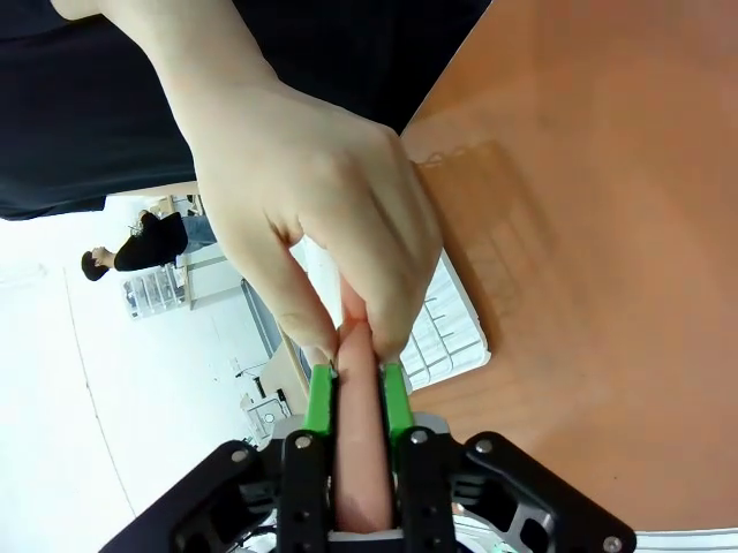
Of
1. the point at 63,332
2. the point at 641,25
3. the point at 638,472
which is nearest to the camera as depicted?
the point at 641,25

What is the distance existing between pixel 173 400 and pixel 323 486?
5.436 metres

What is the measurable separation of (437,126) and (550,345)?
0.299 metres

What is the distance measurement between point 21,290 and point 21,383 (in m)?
1.215

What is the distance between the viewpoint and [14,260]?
3.888m

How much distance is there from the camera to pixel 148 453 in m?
4.295

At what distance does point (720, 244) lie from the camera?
0.245 m

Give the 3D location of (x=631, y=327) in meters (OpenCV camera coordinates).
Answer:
(0.248, 0.041, 0.340)

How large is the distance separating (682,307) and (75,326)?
5746mm

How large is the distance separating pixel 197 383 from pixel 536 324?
529.2 centimetres

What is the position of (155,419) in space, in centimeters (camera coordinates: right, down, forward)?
(-264.4, 167.2, 451.8)

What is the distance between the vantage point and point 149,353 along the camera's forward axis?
15.774 ft

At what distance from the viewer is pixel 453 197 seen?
0.514 m

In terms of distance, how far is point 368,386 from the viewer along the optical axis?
14.0cm

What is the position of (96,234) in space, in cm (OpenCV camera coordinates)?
(-343.0, -63.1, 445.7)

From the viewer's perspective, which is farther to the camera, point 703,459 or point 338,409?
point 703,459

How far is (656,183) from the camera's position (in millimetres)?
283

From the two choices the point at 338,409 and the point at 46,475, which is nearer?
the point at 338,409

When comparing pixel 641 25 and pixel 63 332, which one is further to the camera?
pixel 63 332

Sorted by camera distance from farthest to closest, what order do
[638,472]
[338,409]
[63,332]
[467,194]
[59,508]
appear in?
[63,332]
[59,508]
[467,194]
[638,472]
[338,409]

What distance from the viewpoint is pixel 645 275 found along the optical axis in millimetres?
316

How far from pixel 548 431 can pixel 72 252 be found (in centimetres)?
571.3

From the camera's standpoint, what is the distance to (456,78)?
44.6 cm
